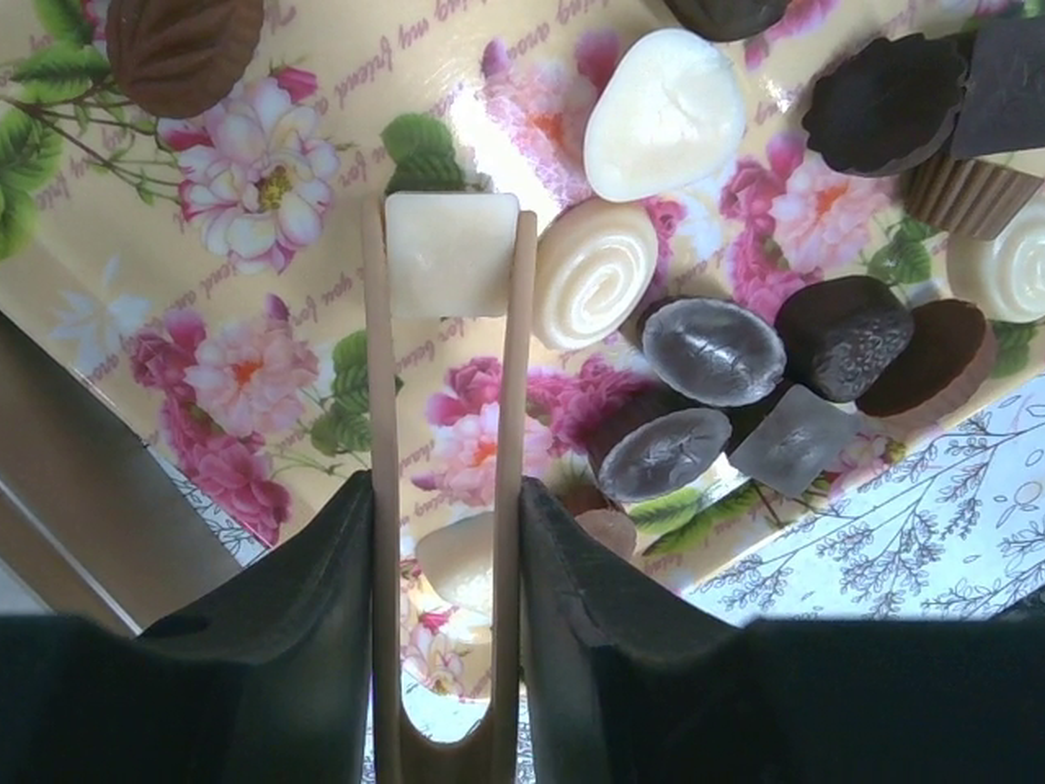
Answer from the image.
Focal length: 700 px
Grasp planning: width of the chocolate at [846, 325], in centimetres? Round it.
3 centimetres.
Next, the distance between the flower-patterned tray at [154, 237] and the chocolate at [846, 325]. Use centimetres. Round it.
17 centimetres.
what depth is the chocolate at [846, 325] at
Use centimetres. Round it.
17 centimetres.
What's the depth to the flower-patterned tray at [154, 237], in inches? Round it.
6 inches.
